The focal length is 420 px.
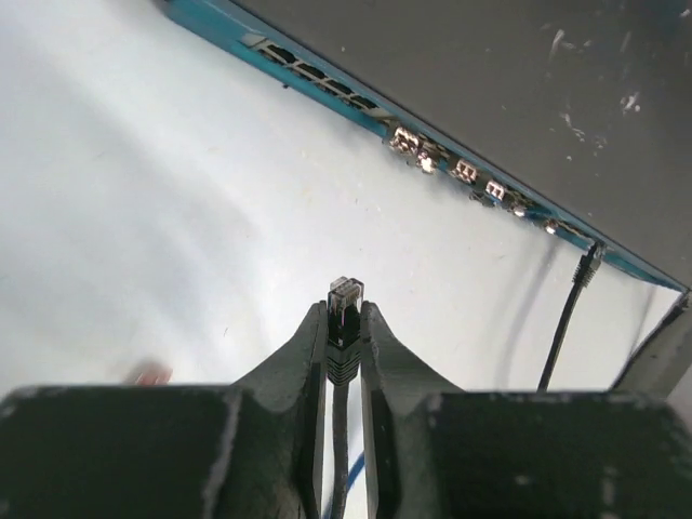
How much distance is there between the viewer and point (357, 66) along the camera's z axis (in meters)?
0.17

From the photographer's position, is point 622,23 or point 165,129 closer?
point 165,129

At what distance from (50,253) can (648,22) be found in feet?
1.10

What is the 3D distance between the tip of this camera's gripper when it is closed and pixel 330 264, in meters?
0.09

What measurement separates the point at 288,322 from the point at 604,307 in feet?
1.04

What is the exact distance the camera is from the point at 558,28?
213 mm

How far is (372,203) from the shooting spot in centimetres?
23.8

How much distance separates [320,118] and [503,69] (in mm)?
92

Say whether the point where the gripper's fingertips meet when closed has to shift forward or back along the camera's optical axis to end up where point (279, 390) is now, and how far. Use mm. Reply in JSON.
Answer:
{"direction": "back", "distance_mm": 73}

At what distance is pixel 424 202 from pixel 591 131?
10.7 centimetres

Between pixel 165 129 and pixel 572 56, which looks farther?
pixel 572 56

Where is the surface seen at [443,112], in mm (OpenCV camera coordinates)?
(43, -68, 192)

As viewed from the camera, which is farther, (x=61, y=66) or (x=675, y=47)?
(x=675, y=47)

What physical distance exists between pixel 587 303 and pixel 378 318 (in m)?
0.32

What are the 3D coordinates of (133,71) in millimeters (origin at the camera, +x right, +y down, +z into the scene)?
(-86, -76, 167)

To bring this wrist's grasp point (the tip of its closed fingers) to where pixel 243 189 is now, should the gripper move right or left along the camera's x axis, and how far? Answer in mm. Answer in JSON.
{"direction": "left", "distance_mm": 48}

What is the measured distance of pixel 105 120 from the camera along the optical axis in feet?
0.55

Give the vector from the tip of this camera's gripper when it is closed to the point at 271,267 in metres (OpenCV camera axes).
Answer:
(-0.038, -0.015, 0.069)

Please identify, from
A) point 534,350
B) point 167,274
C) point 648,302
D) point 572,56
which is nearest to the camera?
point 167,274

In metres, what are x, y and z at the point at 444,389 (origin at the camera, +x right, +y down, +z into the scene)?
(0.017, 0.023, 0.076)

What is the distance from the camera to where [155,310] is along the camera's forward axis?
19.6 cm

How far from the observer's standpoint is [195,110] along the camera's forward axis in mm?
182

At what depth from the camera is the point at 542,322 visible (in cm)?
34.8

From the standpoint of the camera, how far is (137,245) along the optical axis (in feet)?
0.61

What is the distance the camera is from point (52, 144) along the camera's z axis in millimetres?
161

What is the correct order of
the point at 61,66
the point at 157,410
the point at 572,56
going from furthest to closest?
the point at 572,56
the point at 61,66
the point at 157,410

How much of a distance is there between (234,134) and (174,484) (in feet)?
0.60
